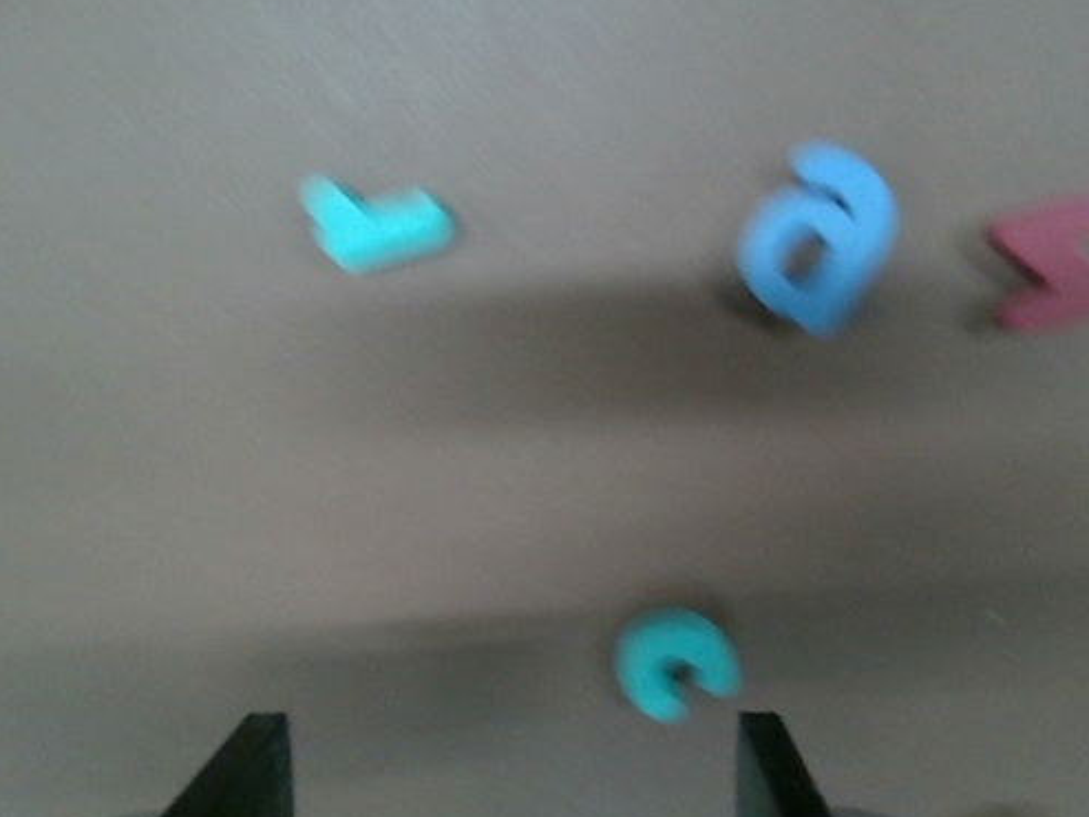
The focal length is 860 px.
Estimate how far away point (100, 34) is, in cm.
16.9
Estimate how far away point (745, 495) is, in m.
0.19
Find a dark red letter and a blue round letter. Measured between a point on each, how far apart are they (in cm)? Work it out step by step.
Dark red letter: at (1056, 263), depth ~ 16.7 cm
Blue round letter: at (820, 235), depth ~ 16.9 cm
Difference in the image plane ~ 4.7 cm
Depth difference = 16.9 - 16.7 = 0.2 cm
Straight-line distance = sqrt(difference in the image plane**2 + depth difference**2) = sqrt(4.7**2 + 0.2**2) = 4.7 cm
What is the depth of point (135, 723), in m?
0.21
